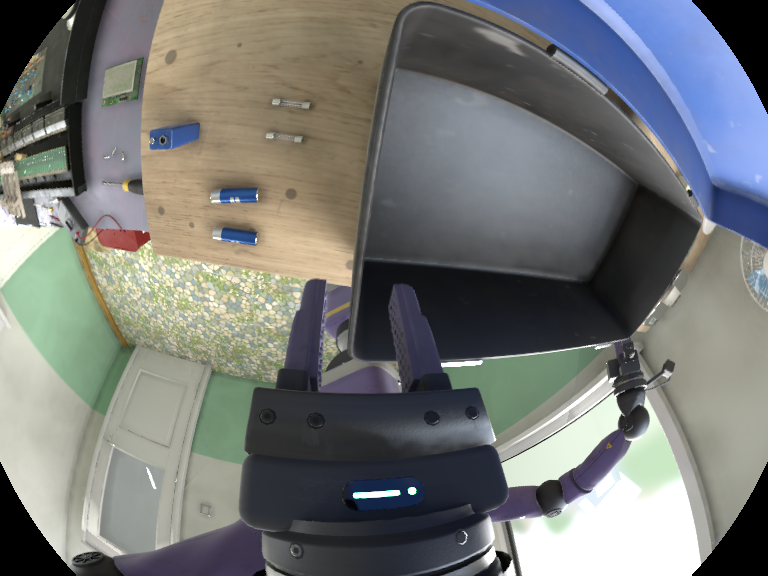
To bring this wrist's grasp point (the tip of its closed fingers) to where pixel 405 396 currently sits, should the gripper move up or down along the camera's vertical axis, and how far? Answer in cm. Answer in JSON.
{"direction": "down", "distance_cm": 2.8}

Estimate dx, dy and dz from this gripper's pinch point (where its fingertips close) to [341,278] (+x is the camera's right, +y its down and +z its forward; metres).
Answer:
(-0.034, -0.014, 0.149)

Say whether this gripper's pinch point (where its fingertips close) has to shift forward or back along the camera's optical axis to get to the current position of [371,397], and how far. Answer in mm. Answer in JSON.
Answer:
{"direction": "back", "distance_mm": 63}

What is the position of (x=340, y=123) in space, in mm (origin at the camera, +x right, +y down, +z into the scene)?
(-36, -136, 177)

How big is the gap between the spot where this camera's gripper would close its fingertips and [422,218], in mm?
139

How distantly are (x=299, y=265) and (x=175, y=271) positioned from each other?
60.43 inches

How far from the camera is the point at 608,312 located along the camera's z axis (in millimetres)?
279

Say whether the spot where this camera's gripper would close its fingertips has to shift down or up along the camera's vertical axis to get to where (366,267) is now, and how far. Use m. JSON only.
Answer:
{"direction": "up", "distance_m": 0.024}

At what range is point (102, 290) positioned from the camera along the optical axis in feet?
3.83

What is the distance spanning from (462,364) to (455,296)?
0.248 ft

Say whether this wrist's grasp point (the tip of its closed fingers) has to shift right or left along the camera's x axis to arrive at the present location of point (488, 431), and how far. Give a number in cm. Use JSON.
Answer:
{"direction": "right", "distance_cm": 4.3}

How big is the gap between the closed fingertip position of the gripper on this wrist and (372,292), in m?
0.10

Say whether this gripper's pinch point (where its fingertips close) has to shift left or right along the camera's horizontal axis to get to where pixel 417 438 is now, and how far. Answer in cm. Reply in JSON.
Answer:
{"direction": "right", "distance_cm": 2.2}

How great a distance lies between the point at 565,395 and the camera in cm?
89.8

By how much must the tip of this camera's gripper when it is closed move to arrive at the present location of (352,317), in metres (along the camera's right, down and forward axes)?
(-0.005, 0.014, 0.016)

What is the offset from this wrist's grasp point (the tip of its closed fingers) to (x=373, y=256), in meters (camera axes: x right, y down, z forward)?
(0.002, -0.036, 0.131)

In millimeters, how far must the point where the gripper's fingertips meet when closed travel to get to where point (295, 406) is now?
76

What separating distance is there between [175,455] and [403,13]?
230.8 cm

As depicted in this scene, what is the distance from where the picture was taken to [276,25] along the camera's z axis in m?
0.11

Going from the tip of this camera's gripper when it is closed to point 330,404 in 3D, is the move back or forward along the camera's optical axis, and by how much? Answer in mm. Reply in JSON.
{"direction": "back", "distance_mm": 67}
